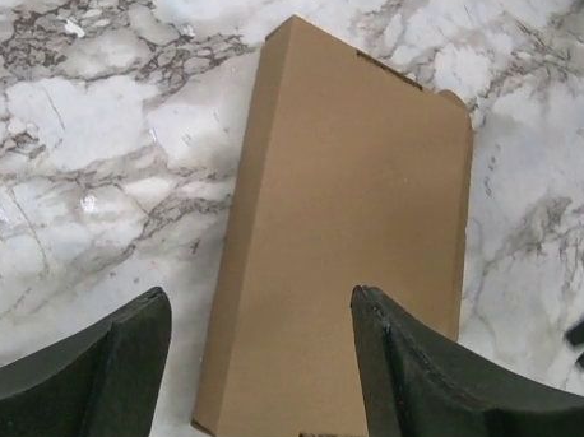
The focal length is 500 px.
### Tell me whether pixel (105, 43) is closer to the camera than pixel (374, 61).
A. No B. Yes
B. Yes

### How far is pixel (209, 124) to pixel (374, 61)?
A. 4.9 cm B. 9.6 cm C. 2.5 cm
B. 9.6 cm

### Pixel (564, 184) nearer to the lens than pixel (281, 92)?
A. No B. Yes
A. No

